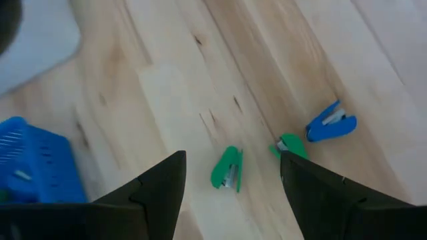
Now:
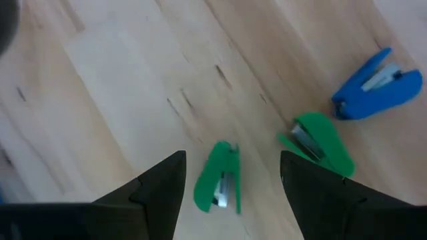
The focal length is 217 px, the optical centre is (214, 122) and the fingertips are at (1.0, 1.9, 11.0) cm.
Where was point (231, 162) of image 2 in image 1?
[237, 159]
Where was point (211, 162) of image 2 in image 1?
[223, 157]
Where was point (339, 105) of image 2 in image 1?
[308, 131]
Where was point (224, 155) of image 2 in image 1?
[233, 154]
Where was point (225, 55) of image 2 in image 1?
[240, 91]
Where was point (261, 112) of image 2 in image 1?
[259, 130]
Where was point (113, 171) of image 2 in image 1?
[156, 157]
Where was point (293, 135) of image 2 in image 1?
[278, 146]
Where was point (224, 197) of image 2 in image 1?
[229, 181]
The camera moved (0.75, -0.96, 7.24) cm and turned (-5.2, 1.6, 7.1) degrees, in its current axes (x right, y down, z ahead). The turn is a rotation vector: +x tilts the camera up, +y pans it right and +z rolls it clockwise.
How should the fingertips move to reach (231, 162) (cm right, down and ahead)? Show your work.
In image 1: (237, 159)
Lens distortion: small
Without the rotation = (237, 159) rotated by (5.2, -1.6, -7.1) degrees = (234, 136)
Shift in y = 136 − 162 = -26 px
Pixels from centre = 136 − 122 = 14 px
Depth = (focal length × move down − pixels from centre × move ahead) / shift = (217 × (-0.96) − 14 × 7.24) / (-26) = (-208.32 − 101.36) / (-26) = -309.68 / (-26) = 11.9 cm
Right of the camera = (x − centre x) × depth / focal length = (231 − 214) × 11.9 / 217 = 0.9 cm
Down from the camera = (y − centre y) × depth / focal length = (162 − 122) × 11.9 / 217 = 2.2 cm
Offset = (right, down, depth) − fingertips = (0.9, 2.2, 11.9) − (1.0, 1.9, 11.0) = (-0.1, 0.3, 0.9) cm
Between the fingers? maybe
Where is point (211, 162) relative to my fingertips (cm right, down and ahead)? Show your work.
In image 1: (223, 157)
Lens distortion: small
Without the rotation = (223, 157) rotated by (5.2, -1.6, -7.1) degrees = (220, 136)
Shift in y = 136 − 162 = -26 px
Pixels from centre = 136 − 122 = 14 px
Depth = (focal length × move down − pixels from centre × move ahead) / shift = (217 × (-0.96) − 14 × 7.24) / (-26) = (-208.32 − 101.36) / (-26) = -309.68 / (-26) = 11.9 cm
Right of the camera = (x − centre x) × depth / focal length = (211 − 214) × 11.9 / 217 = -0.2 cm
Down from the camera = (y − centre y) × depth / focal length = (162 − 122) × 11.9 / 217 = 2.2 cm
Offset = (right, down, depth) − fingertips = (-0.2, 2.2, 11.9) − (1.0, 1.9, 11.0) = (-1.2, 0.3, 0.9) cm
Between the fingers? maybe
